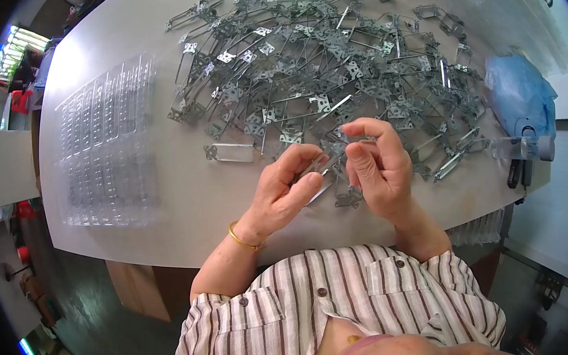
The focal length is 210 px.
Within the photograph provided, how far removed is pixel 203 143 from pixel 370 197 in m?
0.29

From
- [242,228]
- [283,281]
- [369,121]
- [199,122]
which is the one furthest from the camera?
[199,122]

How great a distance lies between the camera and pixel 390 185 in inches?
8.35

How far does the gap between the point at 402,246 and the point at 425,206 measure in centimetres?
11.6

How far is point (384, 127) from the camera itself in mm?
196

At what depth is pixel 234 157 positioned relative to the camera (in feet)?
1.17

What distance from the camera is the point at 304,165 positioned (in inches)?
10.91

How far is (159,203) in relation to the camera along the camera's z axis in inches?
14.46

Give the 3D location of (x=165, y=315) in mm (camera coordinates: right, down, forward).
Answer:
(-580, 654, 723)

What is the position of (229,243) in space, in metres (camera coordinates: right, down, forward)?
(-0.087, 0.104, 0.313)

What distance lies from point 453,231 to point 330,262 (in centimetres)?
66.1

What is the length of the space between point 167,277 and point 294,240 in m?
0.67

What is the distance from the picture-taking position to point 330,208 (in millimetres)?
360

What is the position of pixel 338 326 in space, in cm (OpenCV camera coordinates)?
(6.0, 17.3, 19.3)

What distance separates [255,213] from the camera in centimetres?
27.5

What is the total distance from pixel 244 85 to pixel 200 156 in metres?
0.15

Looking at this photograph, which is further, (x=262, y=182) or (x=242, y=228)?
(x=242, y=228)

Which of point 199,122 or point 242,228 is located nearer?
point 242,228

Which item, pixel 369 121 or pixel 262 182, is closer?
pixel 369 121

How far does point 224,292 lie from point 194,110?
32.7cm

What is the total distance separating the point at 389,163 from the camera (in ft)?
0.67

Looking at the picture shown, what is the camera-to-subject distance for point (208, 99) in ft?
1.13

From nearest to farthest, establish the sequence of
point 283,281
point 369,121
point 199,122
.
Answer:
point 369,121, point 283,281, point 199,122
